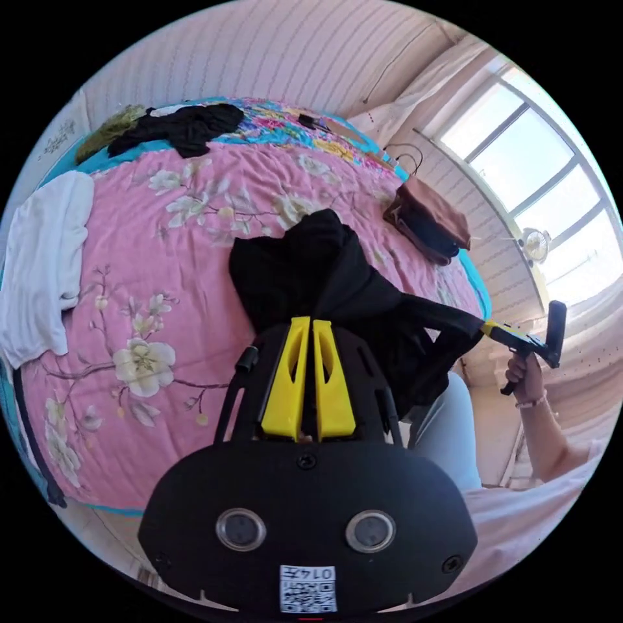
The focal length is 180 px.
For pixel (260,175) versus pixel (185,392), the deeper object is pixel (260,175).
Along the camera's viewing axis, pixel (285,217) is 37 centimetres out.
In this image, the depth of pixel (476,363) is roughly 126 centimetres.
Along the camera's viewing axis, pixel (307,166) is 46 centimetres out.
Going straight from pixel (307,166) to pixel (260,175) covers 18 centimetres.
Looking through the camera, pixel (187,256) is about 26 centimetres away.
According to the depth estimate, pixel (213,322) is 24 centimetres from the camera.
